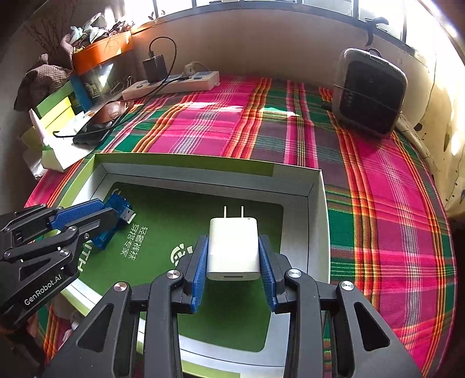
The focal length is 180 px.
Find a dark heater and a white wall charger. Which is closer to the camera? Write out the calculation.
Dark heater: pixel (368, 93), depth ≈ 16.6 cm
White wall charger: pixel (233, 249), depth ≈ 10.6 cm
Depths: 10.6 < 16.6
Closer: white wall charger
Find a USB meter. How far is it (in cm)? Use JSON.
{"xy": [122, 208], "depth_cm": 14.3}
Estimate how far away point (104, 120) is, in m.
0.264
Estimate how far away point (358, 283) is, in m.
0.102
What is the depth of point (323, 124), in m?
0.229
